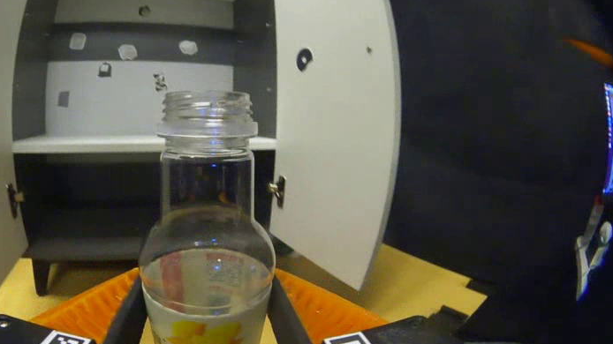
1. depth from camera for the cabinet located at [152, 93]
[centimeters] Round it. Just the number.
57
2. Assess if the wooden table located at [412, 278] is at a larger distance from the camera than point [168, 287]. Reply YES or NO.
YES.
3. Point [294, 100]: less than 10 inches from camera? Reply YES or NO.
NO.
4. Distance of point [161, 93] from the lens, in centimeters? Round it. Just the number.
58
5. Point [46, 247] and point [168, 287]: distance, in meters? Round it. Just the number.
0.41
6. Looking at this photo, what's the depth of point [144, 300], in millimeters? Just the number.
106
